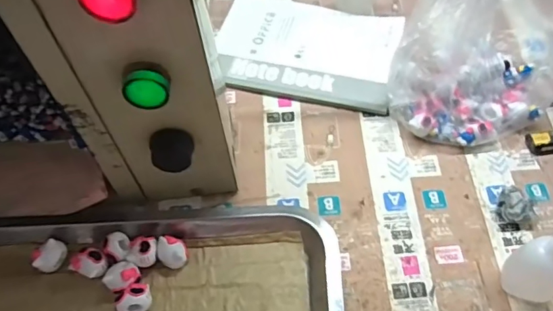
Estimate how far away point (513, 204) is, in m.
0.42
